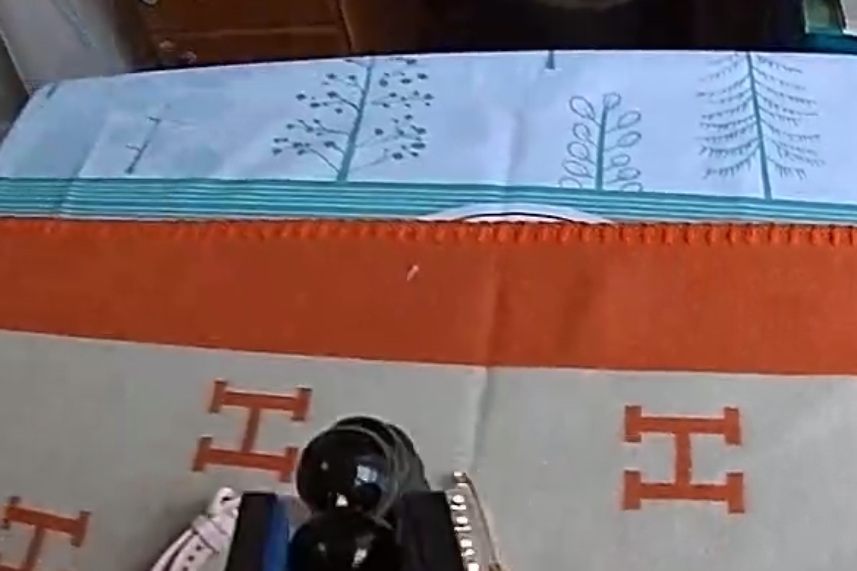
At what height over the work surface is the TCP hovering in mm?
187 mm.
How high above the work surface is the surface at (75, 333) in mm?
0 mm.
